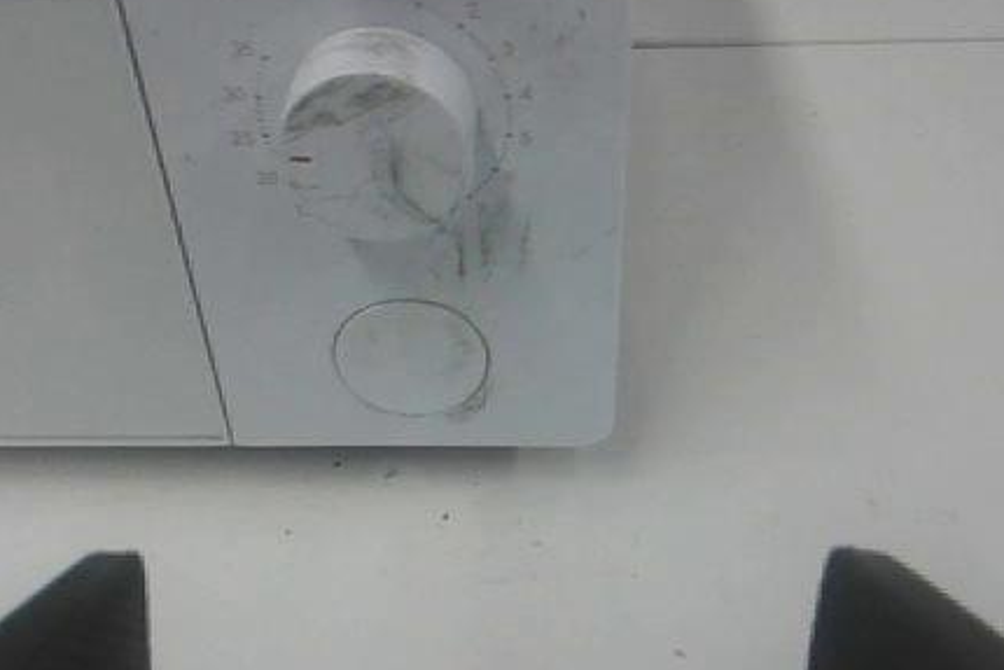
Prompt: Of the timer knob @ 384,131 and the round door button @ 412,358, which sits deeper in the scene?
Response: I'd go with the round door button.

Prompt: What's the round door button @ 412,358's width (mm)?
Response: Something like 36 mm.

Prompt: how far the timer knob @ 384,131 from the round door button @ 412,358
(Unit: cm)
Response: About 7.0 cm, straight-line.

